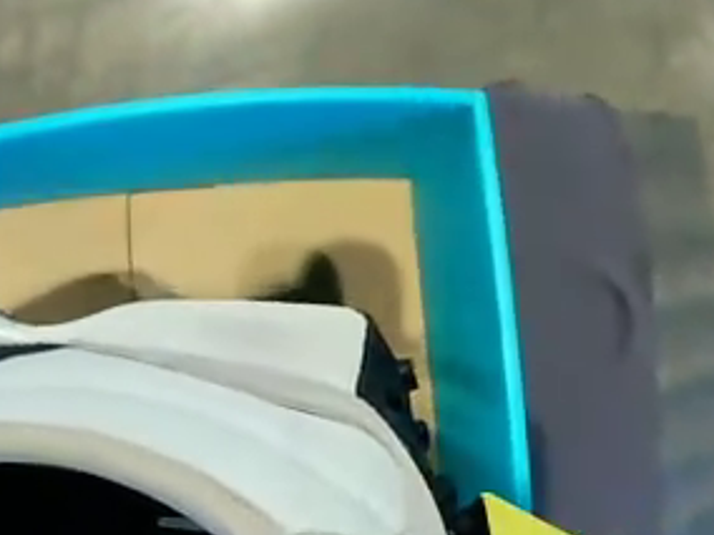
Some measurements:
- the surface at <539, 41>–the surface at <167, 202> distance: 1271 mm
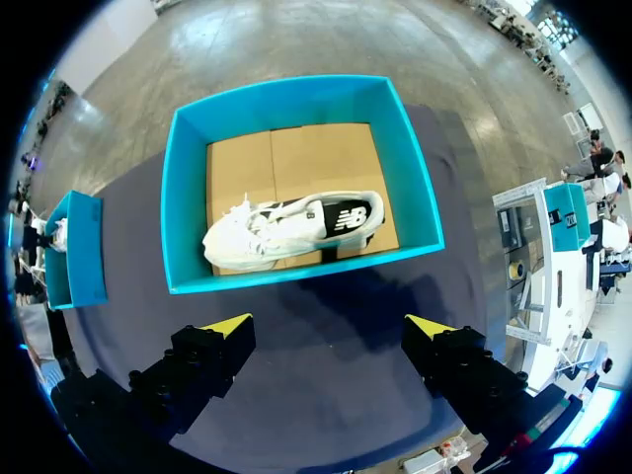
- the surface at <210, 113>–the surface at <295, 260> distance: 308 mm
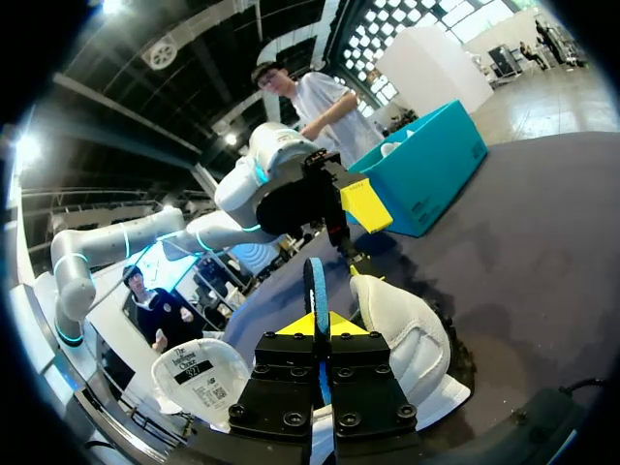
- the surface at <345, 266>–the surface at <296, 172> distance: 254 mm
